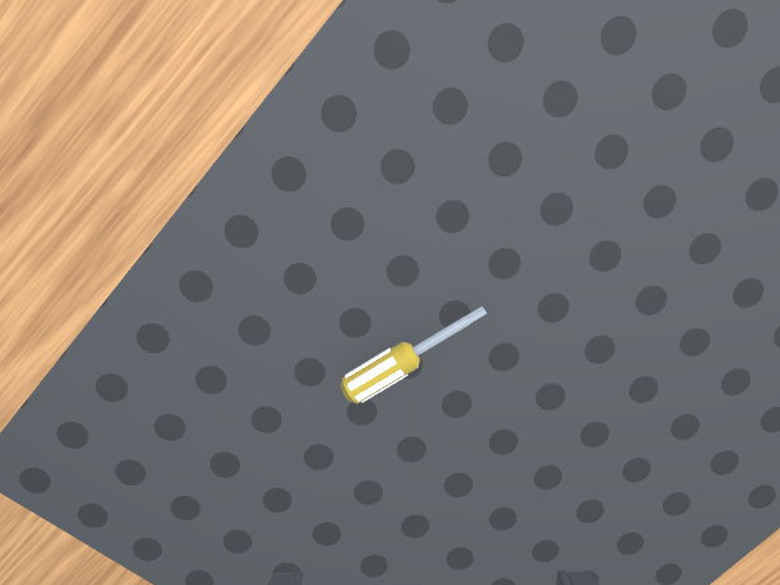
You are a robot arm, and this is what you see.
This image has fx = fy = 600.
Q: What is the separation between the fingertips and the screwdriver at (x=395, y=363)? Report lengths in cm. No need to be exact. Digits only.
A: 16
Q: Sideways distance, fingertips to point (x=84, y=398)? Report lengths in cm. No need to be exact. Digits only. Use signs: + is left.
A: 17
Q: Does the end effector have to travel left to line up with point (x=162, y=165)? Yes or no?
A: yes
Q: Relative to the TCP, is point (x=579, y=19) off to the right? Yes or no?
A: yes
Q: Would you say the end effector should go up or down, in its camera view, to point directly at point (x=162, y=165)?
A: up
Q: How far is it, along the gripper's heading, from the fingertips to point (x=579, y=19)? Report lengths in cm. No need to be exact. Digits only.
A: 18
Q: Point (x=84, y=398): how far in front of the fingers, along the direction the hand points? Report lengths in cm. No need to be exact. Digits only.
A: 16
